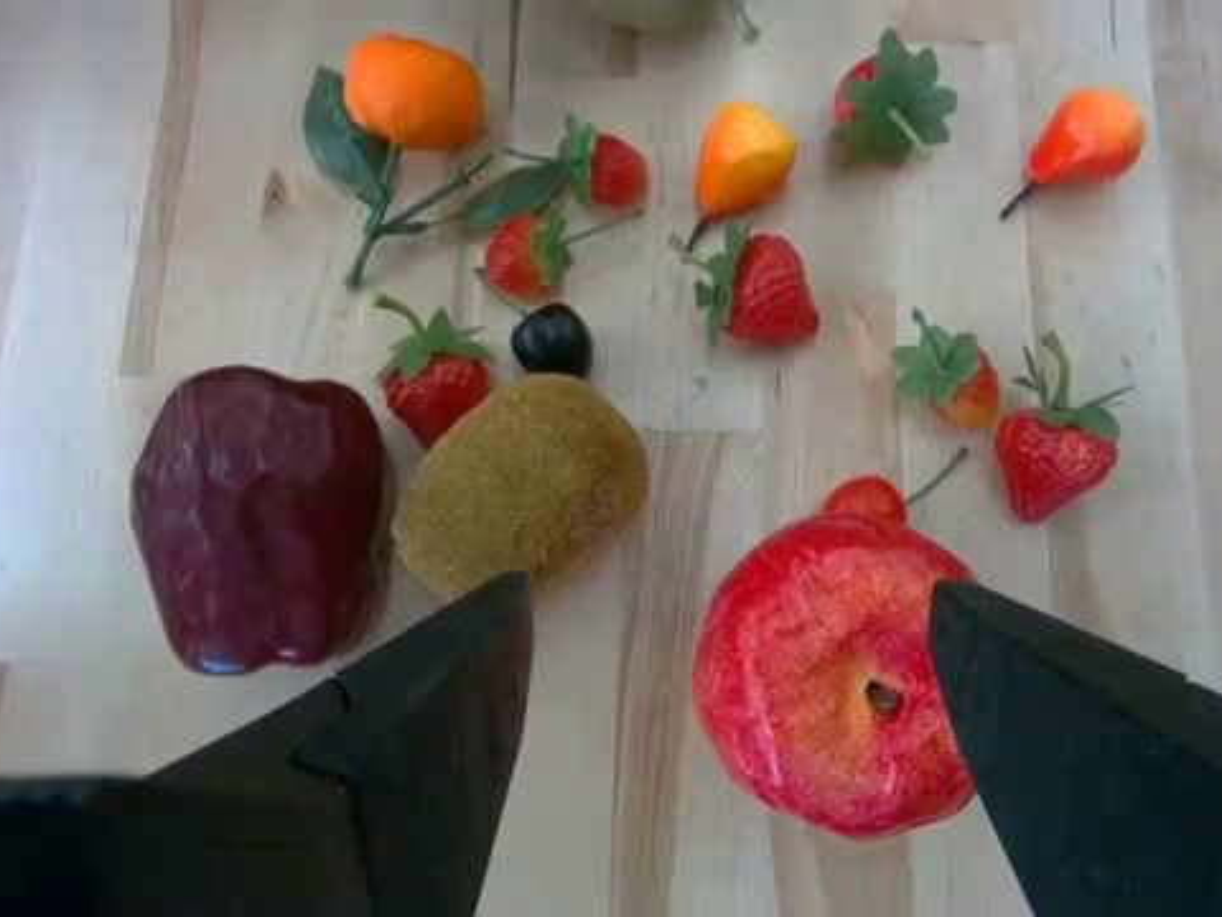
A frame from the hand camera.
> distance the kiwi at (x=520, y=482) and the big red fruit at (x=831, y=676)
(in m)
0.089 meters
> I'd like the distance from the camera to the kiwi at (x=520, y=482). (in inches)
8.3 inches
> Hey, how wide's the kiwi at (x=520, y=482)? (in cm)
6.9 centimeters
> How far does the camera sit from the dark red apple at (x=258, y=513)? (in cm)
20.7 centimeters
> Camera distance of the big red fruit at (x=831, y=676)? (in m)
0.183 meters
